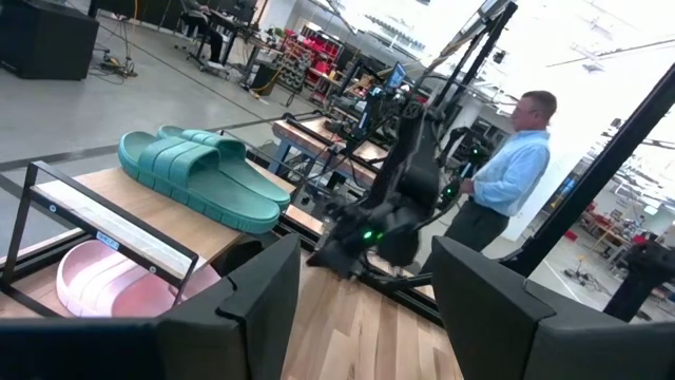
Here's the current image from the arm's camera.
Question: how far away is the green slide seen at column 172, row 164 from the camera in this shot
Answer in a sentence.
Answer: Judging by eye, the green slide seen at column 172, row 164 is 46 centimeters from the camera.

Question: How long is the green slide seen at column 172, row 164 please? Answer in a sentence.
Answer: A ruler laid along the green slide seen at column 172, row 164 would read about 25 centimeters.

